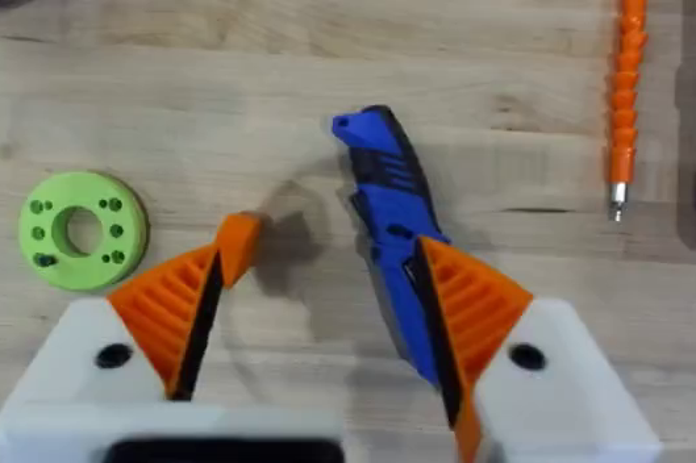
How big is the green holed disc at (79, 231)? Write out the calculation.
Actual span ≈ 9.2 cm
Edge pixels: (19, 231), (146, 231)
Apparent span = 146 - 19 = 127 px
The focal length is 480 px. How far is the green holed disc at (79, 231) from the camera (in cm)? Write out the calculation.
Distance = focal length * actual span / apparent span = 480 * 9.2 / 127 = 34.8 cm
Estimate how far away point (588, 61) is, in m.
0.36
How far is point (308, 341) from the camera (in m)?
0.37
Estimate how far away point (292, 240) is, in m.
0.37
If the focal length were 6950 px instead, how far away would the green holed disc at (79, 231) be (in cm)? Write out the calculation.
Distance = focal length * actual span / apparent span = 6950 * 9.2 / 127 = 503.5 cm
